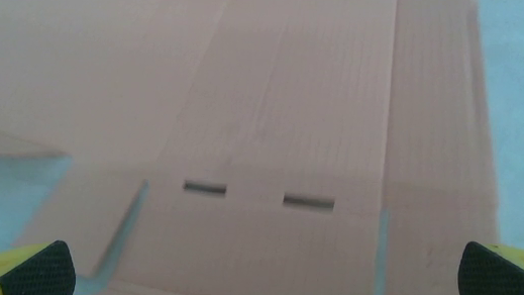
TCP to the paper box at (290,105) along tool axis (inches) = 4.8
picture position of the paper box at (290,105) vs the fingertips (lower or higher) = higher
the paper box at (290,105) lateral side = right
